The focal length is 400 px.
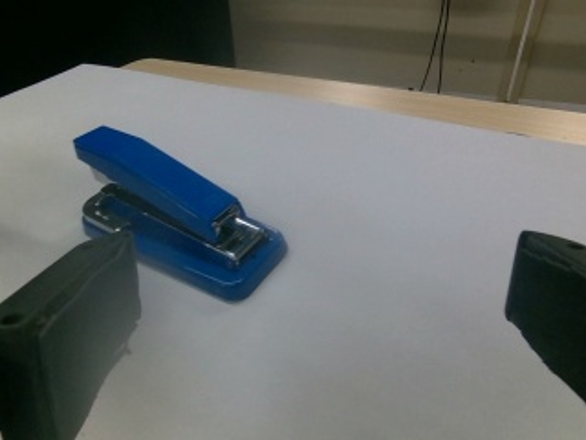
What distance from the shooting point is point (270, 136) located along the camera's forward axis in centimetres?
32.8

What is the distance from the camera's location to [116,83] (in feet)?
1.53

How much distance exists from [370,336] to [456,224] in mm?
91

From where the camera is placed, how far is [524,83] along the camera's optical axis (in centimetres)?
126.0

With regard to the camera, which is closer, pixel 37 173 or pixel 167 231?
pixel 167 231

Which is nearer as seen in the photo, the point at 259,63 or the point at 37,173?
the point at 37,173

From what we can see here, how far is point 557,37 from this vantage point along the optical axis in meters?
1.15

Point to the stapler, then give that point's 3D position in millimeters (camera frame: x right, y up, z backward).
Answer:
(173,211), at (-62, 4, -205)

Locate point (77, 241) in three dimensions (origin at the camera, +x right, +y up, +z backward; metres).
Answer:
(-0.135, -0.013, -0.246)

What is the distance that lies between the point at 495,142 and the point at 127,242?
0.910ft

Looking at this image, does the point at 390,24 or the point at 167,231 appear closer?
the point at 167,231

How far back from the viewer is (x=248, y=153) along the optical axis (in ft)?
1.02

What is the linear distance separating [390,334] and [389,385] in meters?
0.02

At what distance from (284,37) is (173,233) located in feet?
4.88

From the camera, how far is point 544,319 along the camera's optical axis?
0.08 metres

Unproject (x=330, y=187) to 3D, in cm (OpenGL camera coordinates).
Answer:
(2.5, 2.1, -26.4)

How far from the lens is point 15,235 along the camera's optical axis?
0.26m

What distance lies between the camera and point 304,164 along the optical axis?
0.29 metres
